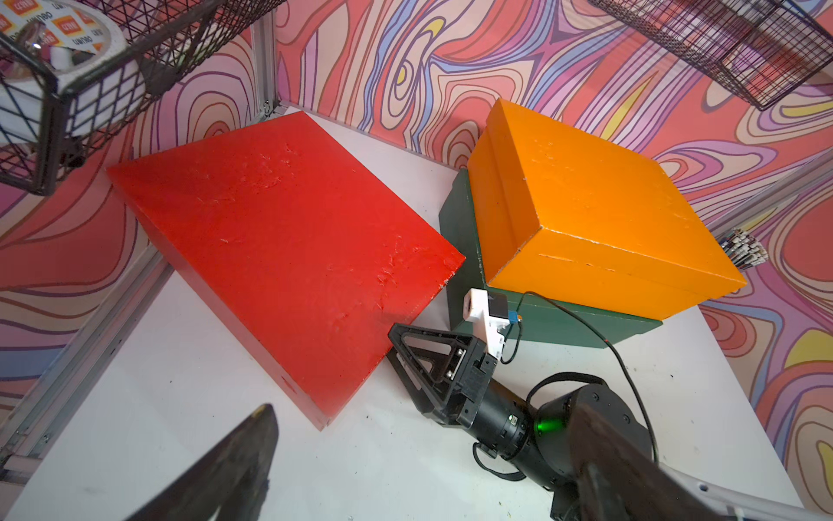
Which way should the dark green shoebox located at <551, 326> be pushed to move it toward the nearest side edge of the photo, right or left?
Answer: right
In an upside-down mirrored copy of this picture, flipped only top to bottom, which half holds the dark green shoebox located at <551, 326>: right or left?
Answer: right
If I draw an arrow from the gripper to the red shoebox located at <302, 250>, does it point left or right?
Answer: left
